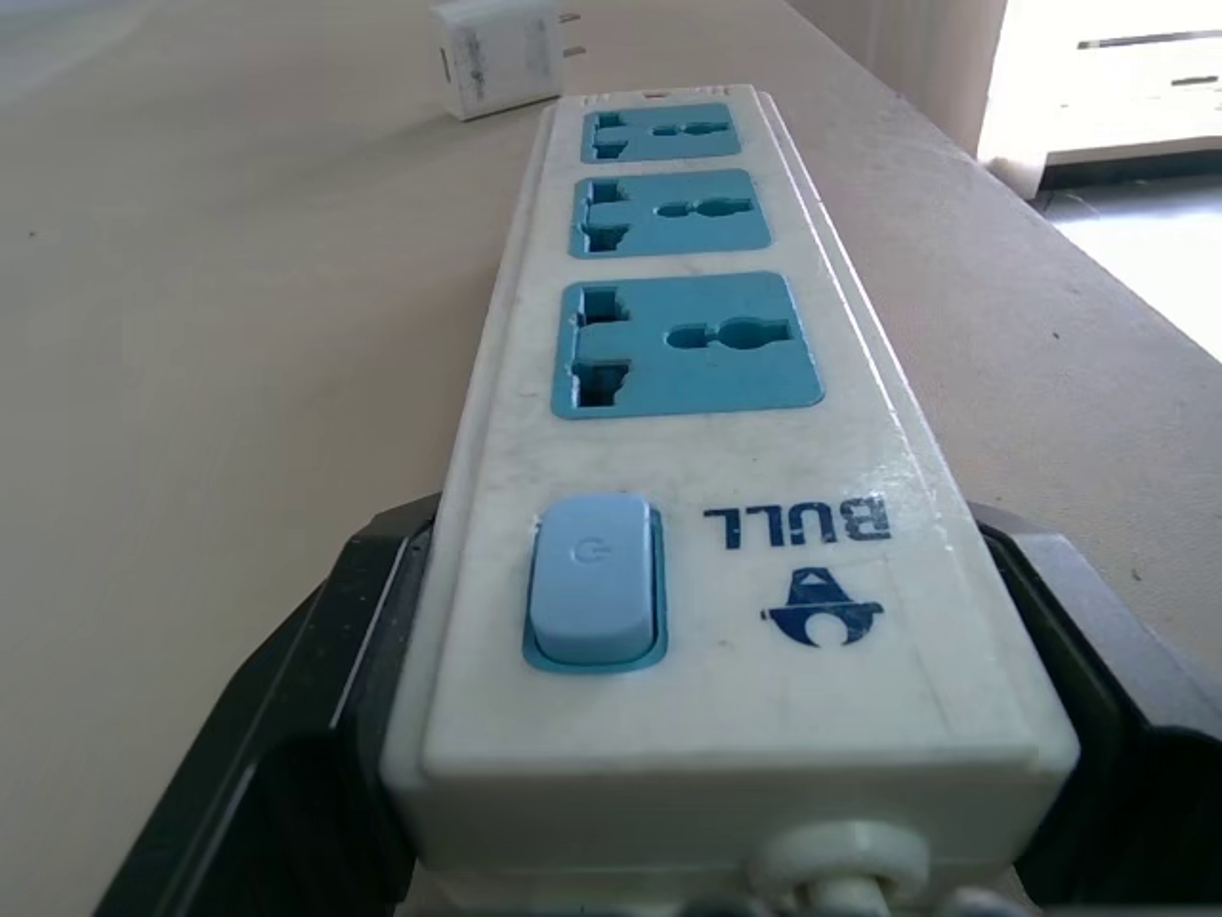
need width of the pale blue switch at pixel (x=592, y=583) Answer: 1.0 cm.
